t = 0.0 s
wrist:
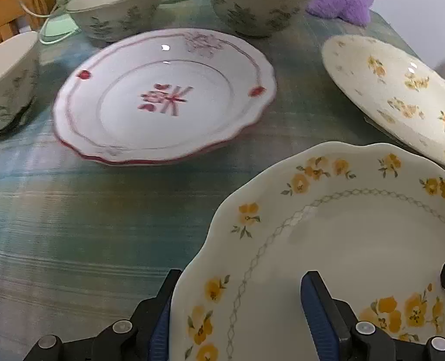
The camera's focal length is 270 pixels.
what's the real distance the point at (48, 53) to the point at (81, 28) 0.098 metres
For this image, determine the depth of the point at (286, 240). 0.122 metres
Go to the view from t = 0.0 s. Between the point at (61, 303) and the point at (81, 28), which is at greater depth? the point at (81, 28)
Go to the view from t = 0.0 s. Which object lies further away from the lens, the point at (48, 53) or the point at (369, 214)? the point at (48, 53)
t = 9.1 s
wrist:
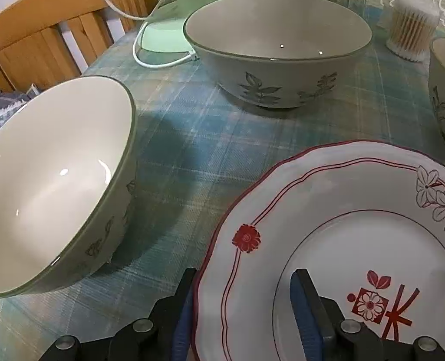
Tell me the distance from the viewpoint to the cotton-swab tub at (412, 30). 0.201 metres
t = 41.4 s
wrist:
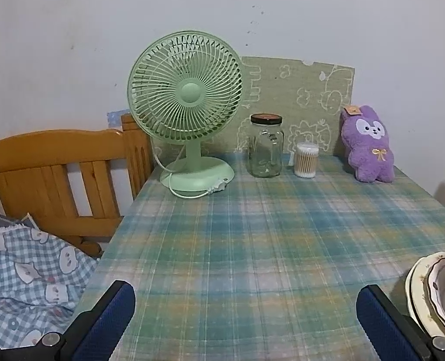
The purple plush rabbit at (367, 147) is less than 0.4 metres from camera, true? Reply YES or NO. NO
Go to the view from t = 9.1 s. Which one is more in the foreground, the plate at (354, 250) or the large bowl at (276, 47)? the plate
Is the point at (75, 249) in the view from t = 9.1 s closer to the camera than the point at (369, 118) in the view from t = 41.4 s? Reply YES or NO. YES
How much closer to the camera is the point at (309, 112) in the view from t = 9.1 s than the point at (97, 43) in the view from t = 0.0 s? 0.105 metres
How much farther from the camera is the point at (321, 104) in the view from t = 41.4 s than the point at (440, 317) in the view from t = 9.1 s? 0.581 metres
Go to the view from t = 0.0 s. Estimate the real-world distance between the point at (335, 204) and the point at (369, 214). 0.022 metres
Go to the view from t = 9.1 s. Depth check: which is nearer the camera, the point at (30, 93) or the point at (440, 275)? the point at (440, 275)
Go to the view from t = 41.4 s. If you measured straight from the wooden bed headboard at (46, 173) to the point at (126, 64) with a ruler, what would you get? 0.425 metres
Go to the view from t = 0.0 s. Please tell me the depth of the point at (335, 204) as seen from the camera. 0.132 metres
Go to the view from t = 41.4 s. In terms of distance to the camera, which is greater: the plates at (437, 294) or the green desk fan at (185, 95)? the green desk fan
